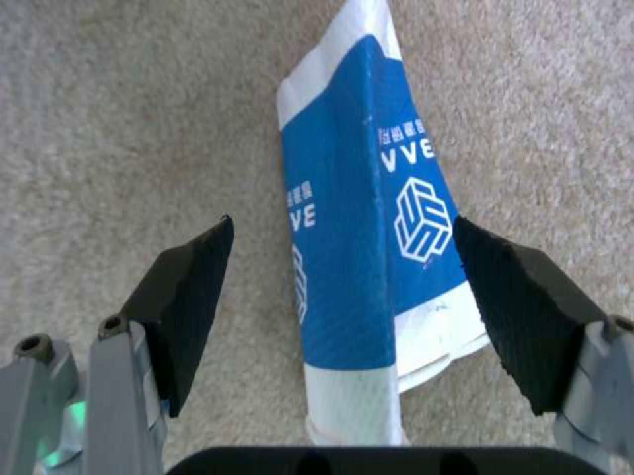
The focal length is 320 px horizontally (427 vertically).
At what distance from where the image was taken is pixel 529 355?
0.09 metres

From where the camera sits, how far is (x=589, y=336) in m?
0.07

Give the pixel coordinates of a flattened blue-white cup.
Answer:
(357,264)

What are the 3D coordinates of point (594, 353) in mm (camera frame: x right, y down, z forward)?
(63, 20, 72)

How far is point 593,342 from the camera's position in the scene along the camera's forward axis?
7.3 centimetres

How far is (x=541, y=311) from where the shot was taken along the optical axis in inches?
3.39

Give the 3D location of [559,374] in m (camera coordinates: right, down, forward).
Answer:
(0.063, 0.027, 0.082)

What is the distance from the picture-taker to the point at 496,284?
0.10 metres

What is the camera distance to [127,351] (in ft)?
0.23

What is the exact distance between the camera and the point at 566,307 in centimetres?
8.1

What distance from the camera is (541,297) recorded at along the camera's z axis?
0.09m
